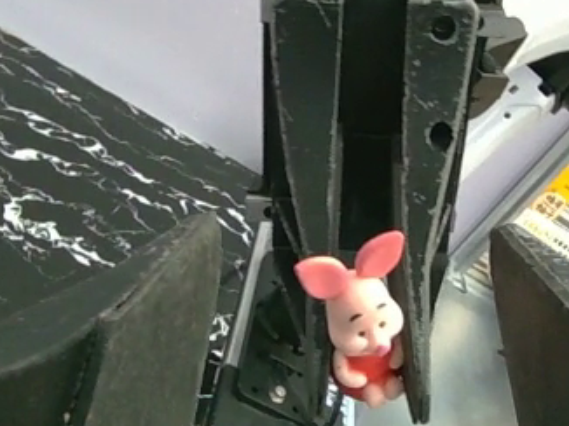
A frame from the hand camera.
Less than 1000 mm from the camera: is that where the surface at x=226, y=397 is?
yep
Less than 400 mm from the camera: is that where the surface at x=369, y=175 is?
yep
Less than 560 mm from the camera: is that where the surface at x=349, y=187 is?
yep
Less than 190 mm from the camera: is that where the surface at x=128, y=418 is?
yep
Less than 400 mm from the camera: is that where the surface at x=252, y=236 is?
nope
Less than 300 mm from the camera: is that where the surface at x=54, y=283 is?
nope
